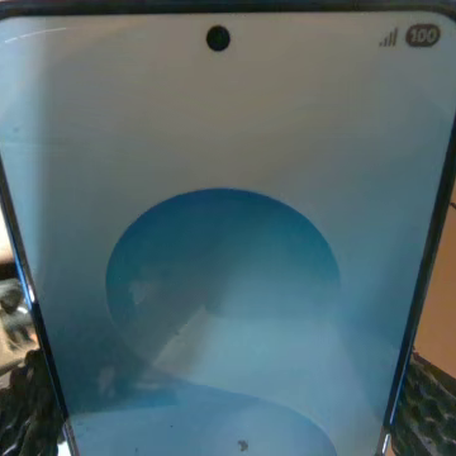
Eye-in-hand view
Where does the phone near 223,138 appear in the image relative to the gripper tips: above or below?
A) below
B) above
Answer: B
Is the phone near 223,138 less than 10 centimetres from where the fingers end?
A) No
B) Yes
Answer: B
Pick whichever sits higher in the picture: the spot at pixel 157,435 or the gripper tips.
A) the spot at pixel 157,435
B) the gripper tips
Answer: B
